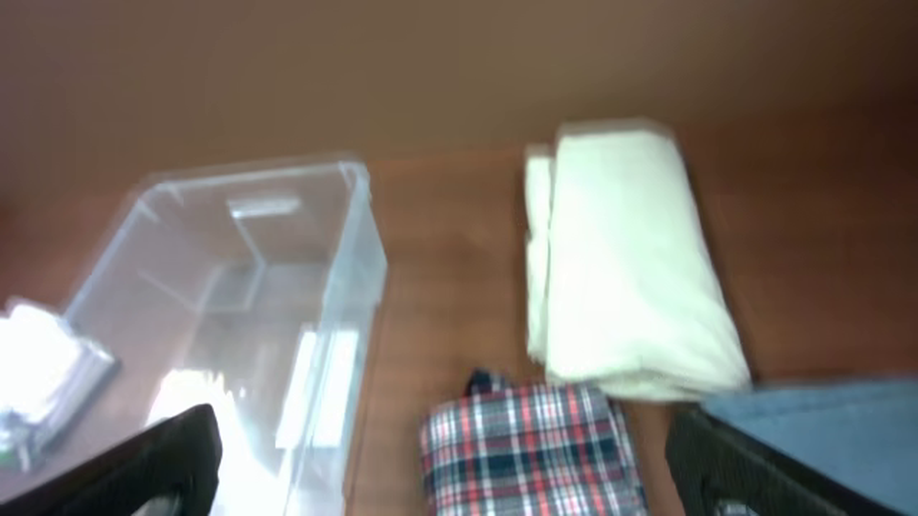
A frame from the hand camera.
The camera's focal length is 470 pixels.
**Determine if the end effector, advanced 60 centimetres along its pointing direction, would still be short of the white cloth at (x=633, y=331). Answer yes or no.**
No.

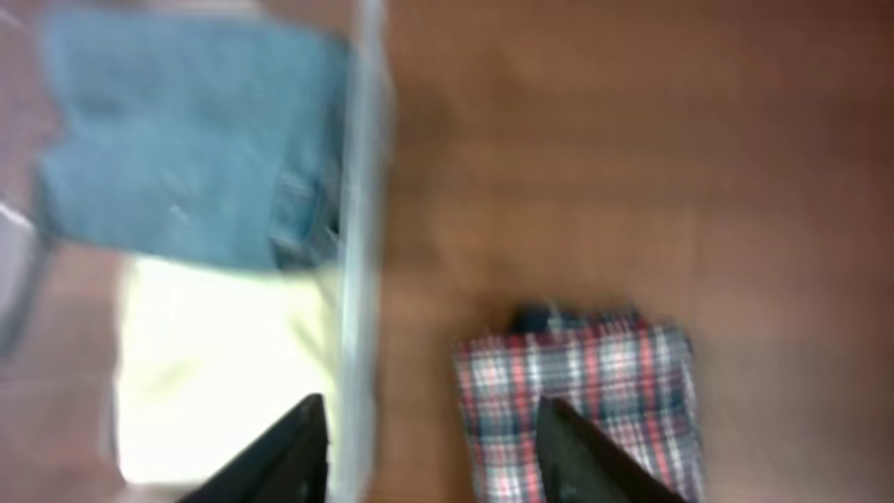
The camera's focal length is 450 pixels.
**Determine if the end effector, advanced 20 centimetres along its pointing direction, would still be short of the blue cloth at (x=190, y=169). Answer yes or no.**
Yes.

